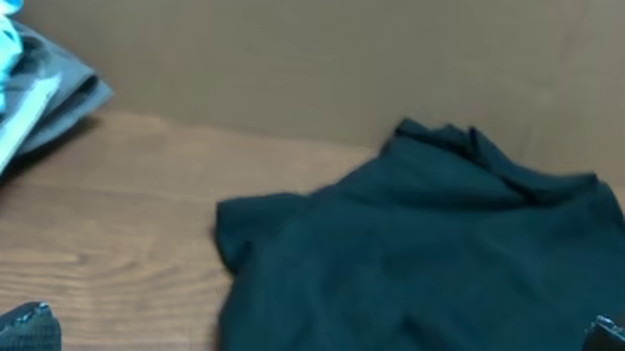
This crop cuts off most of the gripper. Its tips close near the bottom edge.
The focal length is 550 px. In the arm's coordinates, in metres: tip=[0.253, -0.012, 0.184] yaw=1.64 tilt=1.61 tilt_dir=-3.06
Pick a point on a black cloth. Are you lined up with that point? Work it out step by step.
Black cloth: at (430, 277)
Going straight down, the gripper lands: below the image
Offset right in the image: about 0.131 m
Offset up in the image: about 0.291 m
Image right, in the arm's axes = (cos(yaw), sin(yaw)) = (cos(1.64), sin(1.64)) = (-0.069, 0.998)
Image up, in the arm's axes = (-sin(yaw), cos(yaw)) = (-0.998, -0.069)
Move = offset right * image right + offset up * image up = 0.131 * (-0.069, 0.998) + 0.291 * (-0.998, -0.069) = (-0.299, 0.111) m
Target = tip + move = (0.253, -0.012) + (-0.299, 0.111) = (-0.046, 0.099) m
Distance to move = sqrt((-0.299)^2 + 0.111^2) = 0.319 m
Lined up (within 0.02 m)? 0.319 >= 0.02, so no
